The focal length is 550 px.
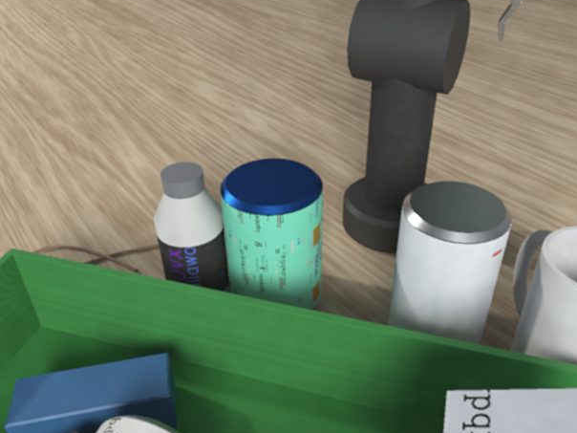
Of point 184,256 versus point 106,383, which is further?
point 184,256

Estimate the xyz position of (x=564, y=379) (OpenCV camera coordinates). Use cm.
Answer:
(15.0, 8.9, 29.8)

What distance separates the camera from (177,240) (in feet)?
1.29

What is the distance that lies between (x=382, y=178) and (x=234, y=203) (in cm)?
15.7

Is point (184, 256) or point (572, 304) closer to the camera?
point (572, 304)

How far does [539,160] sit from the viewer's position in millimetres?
629

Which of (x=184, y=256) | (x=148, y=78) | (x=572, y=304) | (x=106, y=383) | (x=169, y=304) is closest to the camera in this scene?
(x=572, y=304)

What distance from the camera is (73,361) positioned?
0.40 metres

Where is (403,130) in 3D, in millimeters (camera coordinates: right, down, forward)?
(93, -70, 442)

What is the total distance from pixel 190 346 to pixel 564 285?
0.788ft

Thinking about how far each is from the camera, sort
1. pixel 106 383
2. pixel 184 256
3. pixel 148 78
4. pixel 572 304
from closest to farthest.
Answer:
pixel 572 304, pixel 106 383, pixel 184 256, pixel 148 78

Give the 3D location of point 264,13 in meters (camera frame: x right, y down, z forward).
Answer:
(-0.052, -0.431, 1.163)

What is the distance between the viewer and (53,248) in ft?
1.67

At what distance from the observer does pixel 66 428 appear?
0.33 meters

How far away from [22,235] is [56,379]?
0.769ft

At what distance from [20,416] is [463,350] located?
0.848 feet

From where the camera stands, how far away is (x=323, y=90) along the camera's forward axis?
31.97 inches

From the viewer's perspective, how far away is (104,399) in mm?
329

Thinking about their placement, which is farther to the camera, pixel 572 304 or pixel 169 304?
pixel 169 304

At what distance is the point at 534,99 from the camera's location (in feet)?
2.52

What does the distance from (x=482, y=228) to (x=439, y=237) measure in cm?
2.6

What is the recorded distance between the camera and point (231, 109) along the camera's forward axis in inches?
30.00

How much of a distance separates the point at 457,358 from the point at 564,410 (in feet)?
0.35
